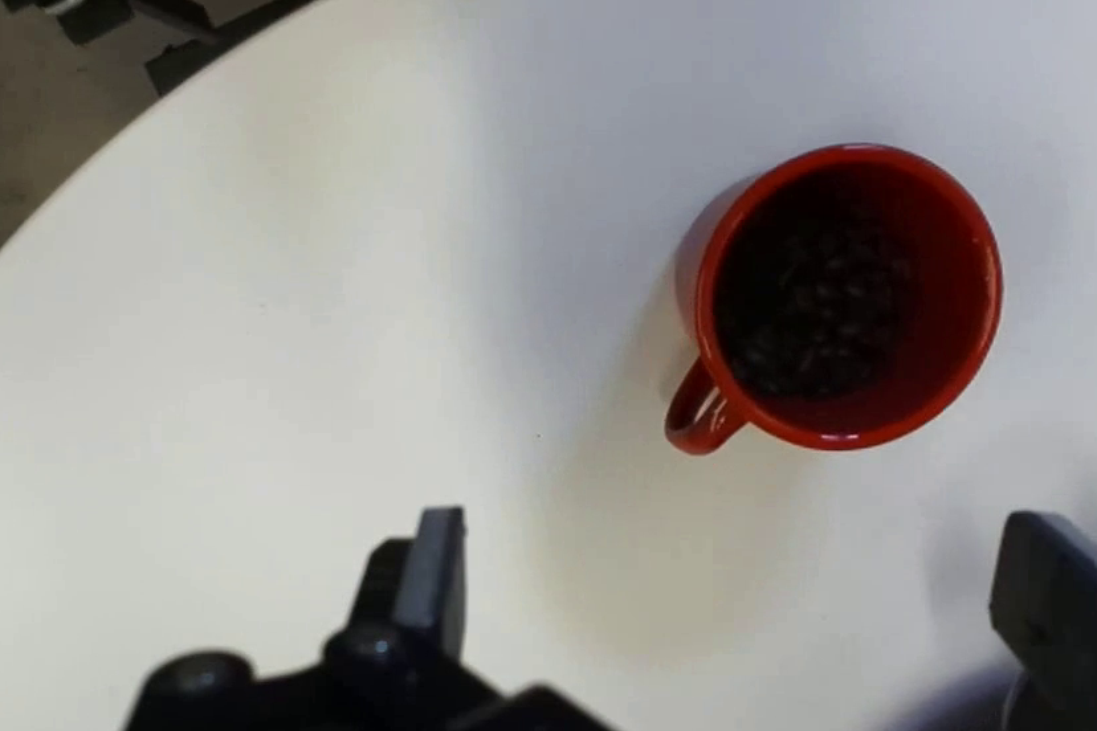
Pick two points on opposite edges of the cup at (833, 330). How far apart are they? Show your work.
Real size ≈ 9.1 cm
Opposite edges: (830, 147), (835, 449)
Size in the image = sqrt((835 - 830)^2 + (449 - 147)^2) = 302 px
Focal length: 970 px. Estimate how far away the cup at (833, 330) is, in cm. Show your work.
Depth = focal length * real size / size in the image = 970 * 9.1 / 302 = 29.2 cm
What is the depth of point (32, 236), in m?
0.368
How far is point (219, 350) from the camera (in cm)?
38.0
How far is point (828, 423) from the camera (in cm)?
31.3
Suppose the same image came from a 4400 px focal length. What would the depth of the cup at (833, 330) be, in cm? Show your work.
Depth = focal length * real size / size in the image = 4400 * 9.1 / 302 = 132.6 cm
